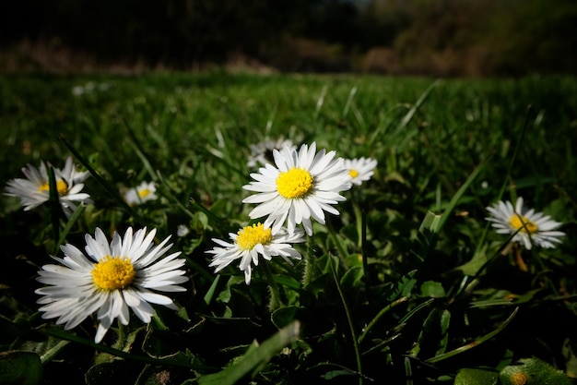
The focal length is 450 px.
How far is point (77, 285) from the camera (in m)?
0.078
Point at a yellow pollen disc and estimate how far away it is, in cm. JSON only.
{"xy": [113, 273], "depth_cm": 7.9}
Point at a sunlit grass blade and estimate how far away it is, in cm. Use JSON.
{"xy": [475, 342], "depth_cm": 8.5}
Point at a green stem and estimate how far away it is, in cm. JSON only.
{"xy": [273, 288], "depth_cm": 8.8}
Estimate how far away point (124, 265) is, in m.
0.081
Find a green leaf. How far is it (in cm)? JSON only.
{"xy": [287, 315], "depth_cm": 8.4}
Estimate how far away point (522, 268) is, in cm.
11.0
